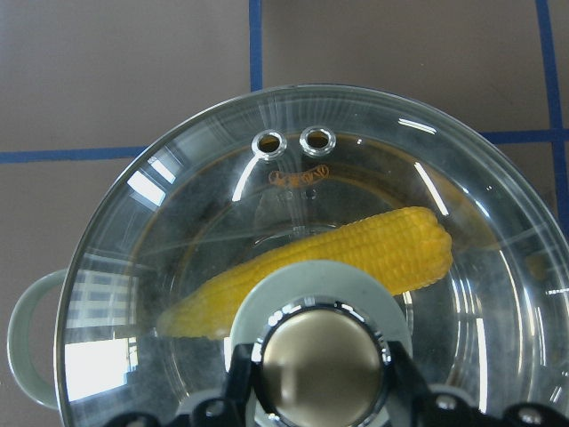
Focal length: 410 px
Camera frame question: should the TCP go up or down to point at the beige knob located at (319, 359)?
Up

